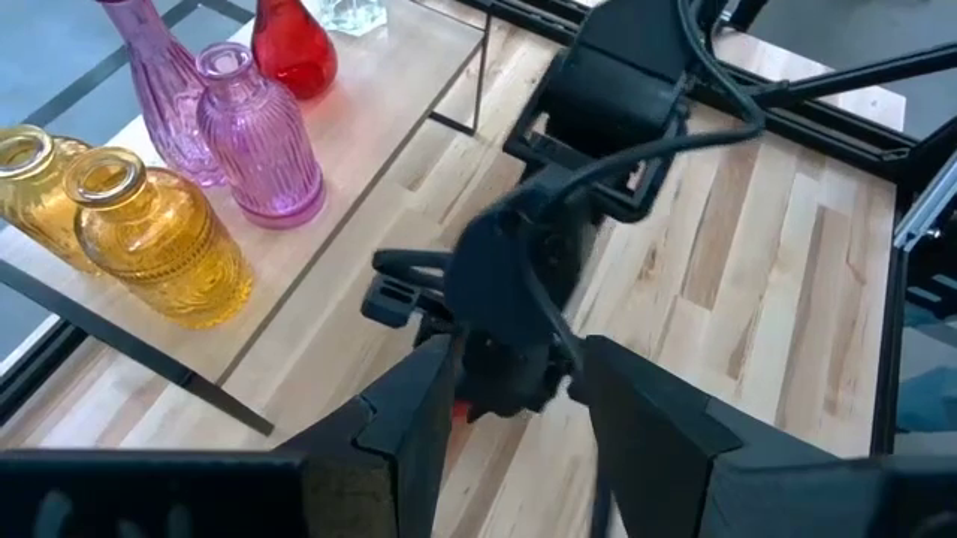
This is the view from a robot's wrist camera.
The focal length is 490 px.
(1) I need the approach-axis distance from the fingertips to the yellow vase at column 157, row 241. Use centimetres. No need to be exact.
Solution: 14 centimetres
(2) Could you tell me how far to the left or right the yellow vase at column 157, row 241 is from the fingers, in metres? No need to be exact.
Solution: left by 0.17 metres
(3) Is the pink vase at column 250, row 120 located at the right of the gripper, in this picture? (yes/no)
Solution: no
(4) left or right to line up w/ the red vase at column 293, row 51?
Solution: left
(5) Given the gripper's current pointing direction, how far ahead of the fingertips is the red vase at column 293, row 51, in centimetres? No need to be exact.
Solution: 33 centimetres
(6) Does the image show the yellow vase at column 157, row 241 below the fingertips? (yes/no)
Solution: no
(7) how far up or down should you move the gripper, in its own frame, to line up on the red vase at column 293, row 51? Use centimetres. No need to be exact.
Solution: up by 9 centimetres
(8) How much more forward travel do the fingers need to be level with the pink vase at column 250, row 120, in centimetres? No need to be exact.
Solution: 21 centimetres
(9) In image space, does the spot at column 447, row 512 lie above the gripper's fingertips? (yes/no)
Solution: no
